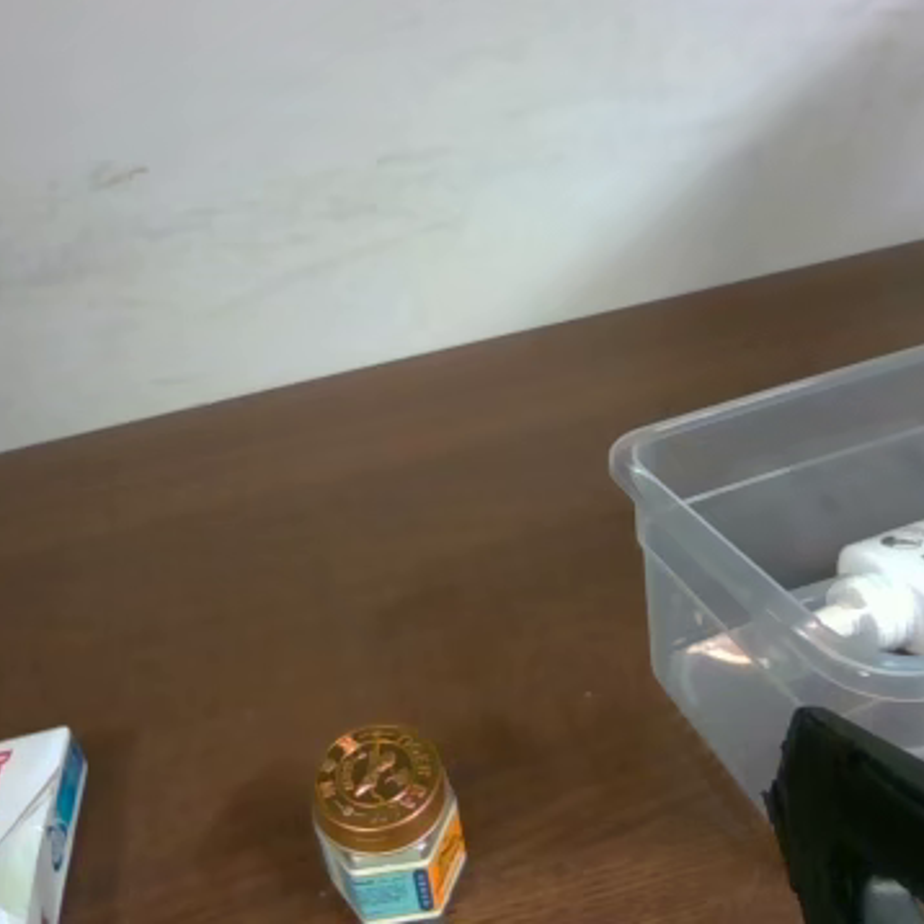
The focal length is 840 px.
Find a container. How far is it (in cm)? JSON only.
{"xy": [385, 798], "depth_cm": 23.6}
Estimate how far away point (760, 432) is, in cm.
30.5
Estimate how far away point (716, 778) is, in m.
0.283
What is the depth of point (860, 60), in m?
0.609
